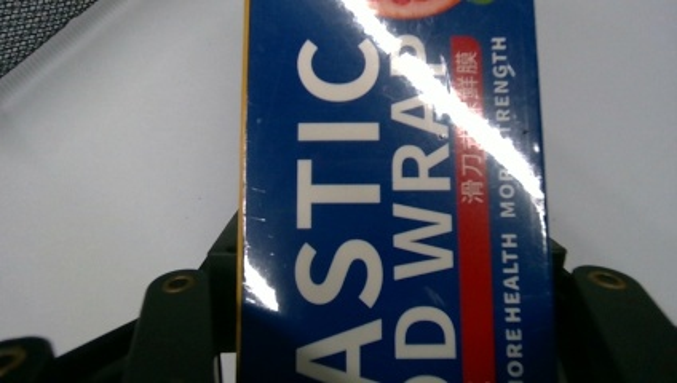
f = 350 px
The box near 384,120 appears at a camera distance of 7.0 cm.
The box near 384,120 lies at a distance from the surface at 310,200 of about 2.2 cm.
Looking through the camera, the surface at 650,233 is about 19.8 cm away.
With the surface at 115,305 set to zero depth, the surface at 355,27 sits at -13.1 cm.
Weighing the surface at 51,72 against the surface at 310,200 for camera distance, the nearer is the surface at 310,200.
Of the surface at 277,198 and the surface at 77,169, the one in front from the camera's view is the surface at 277,198.
